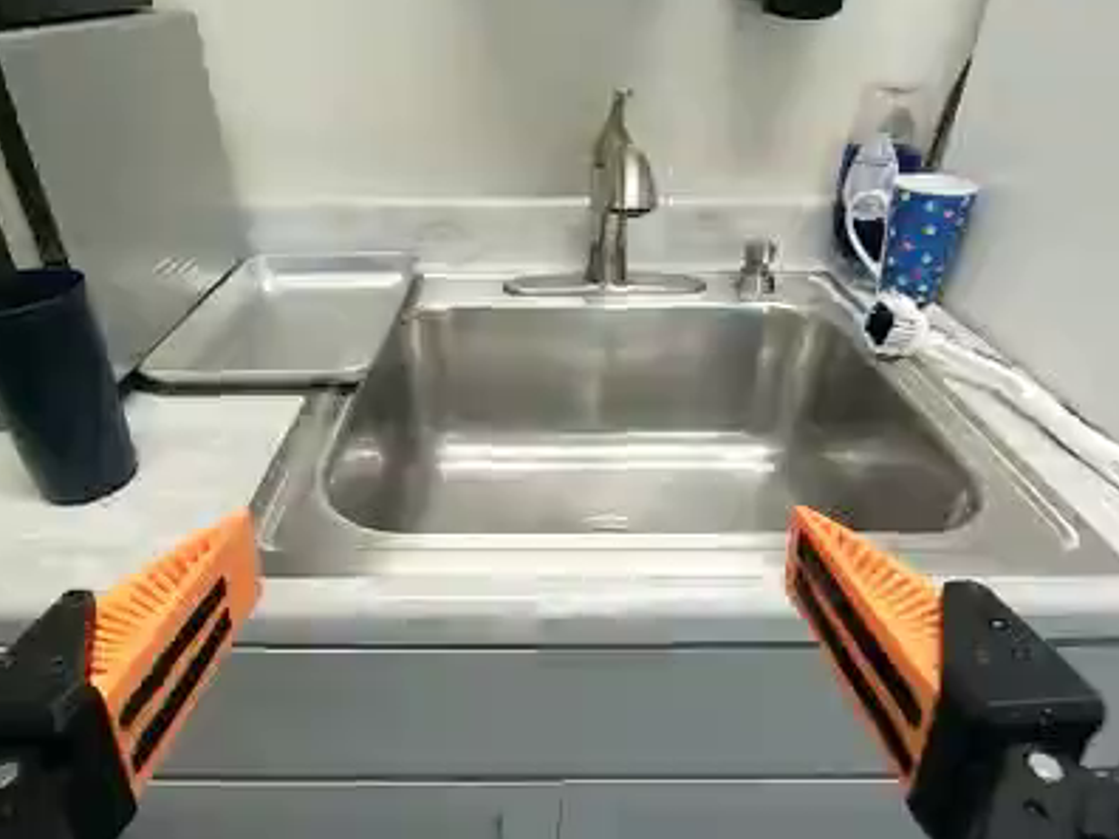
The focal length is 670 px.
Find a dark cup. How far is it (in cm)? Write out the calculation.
Pixel: (46, 394)
Edge pixels: (7, 276), (86, 502)
Size in the image = sqrt((86 - 7)^2 + (502 - 276)^2) = 239 px
Real size: about 17.1 cm
Depth = focal length * real size / size in the image = 670 * 17.1 / 239 = 47.9 cm
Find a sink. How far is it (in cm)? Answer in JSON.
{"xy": [651, 436], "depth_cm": 82.6}
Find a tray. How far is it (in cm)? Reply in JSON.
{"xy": [283, 323], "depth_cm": 74.0}
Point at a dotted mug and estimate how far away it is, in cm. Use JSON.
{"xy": [925, 235], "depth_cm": 71.2}
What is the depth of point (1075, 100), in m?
0.587
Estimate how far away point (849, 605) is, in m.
0.145
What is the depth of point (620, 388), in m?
0.813
